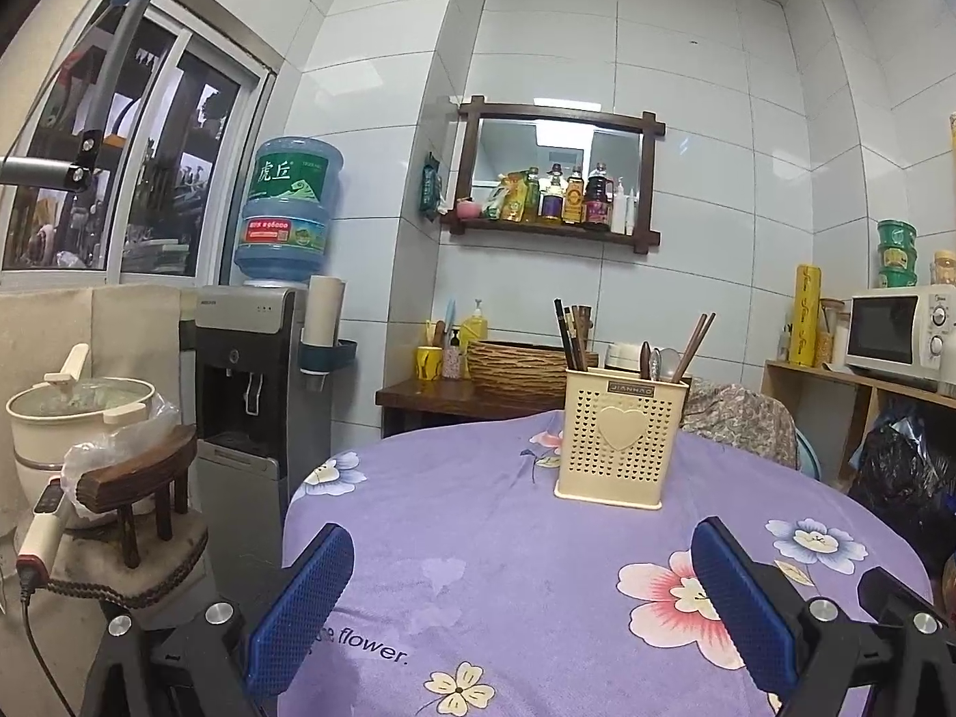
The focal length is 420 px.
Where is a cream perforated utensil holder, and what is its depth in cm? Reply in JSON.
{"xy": [622, 422], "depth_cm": 46.9}
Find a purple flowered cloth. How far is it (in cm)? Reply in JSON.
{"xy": [523, 659], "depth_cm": 22.9}
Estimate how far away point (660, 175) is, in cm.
134.9
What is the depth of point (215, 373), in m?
0.88
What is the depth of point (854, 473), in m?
0.83
